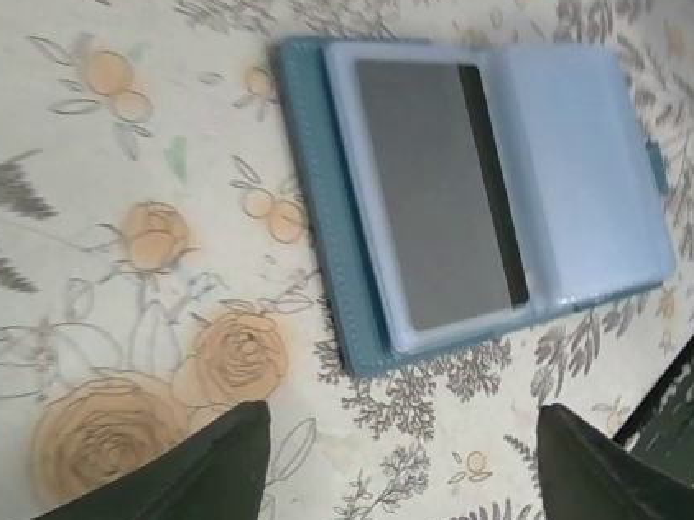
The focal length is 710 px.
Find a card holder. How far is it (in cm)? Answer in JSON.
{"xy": [578, 158], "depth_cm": 26.5}
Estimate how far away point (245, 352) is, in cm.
19.7
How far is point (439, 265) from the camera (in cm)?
22.6
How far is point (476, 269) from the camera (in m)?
0.236
